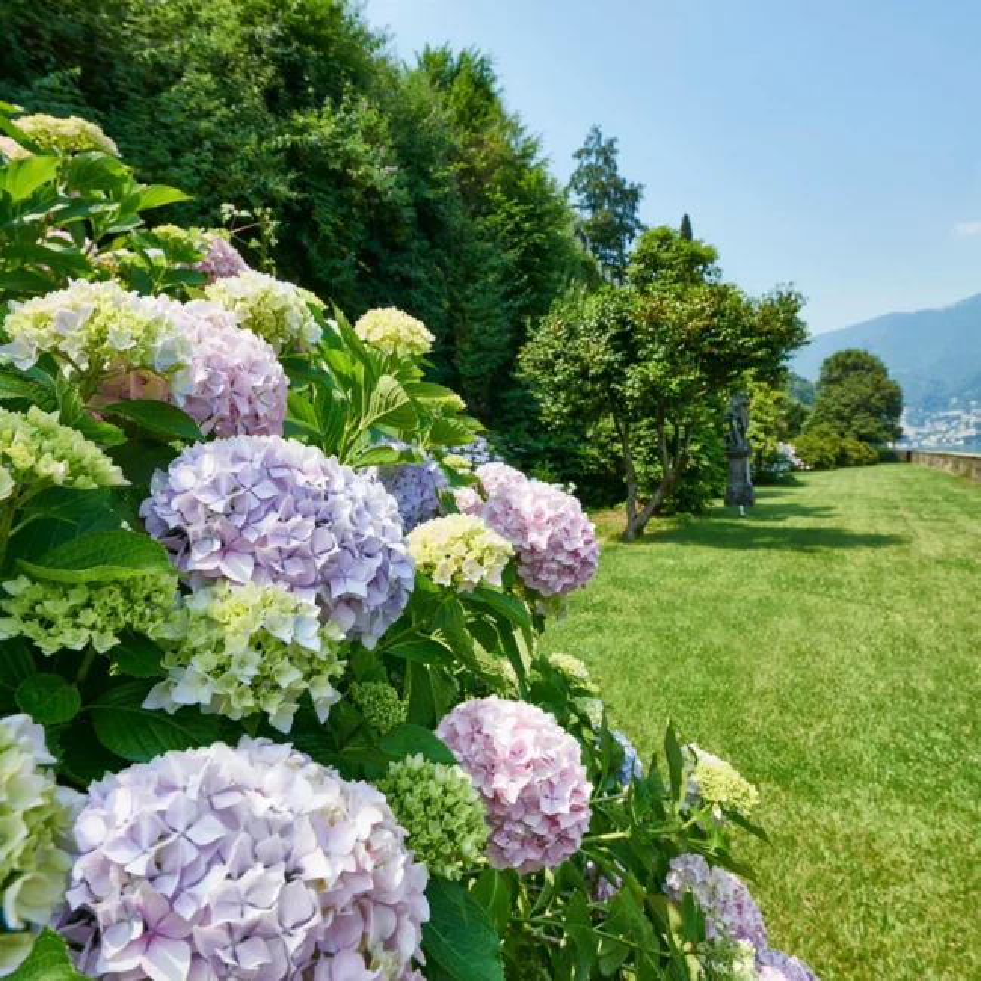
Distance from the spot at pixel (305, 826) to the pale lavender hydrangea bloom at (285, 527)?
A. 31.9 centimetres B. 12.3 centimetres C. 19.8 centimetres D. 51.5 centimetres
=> C.
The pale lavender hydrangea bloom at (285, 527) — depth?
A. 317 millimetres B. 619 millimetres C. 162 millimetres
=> B.
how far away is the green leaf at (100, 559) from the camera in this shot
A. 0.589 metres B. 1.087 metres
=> A.
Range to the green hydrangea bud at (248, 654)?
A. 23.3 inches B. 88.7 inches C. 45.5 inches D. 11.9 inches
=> A.
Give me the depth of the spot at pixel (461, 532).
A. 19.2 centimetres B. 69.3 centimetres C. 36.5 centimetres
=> B.
